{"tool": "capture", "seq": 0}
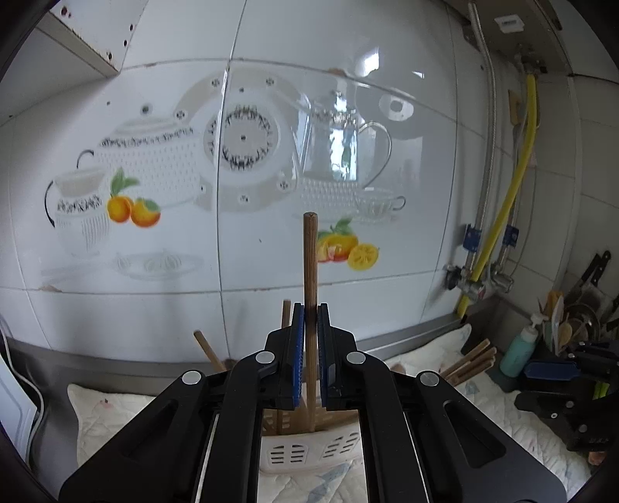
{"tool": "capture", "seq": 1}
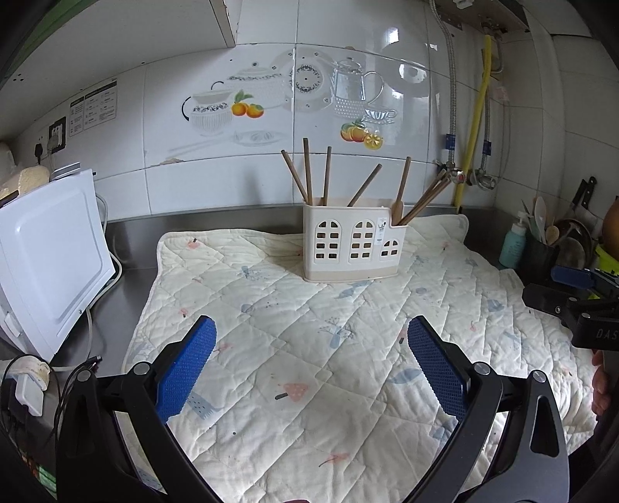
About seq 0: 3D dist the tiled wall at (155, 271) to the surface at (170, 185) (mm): 93
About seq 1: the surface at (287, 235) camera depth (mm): 476
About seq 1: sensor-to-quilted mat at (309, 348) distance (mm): 290
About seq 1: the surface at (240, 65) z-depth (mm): 355
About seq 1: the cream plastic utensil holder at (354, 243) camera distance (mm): 411
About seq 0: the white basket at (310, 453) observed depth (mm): 192
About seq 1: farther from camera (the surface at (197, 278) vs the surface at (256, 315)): surface at (197, 278)
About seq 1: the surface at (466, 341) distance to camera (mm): 283
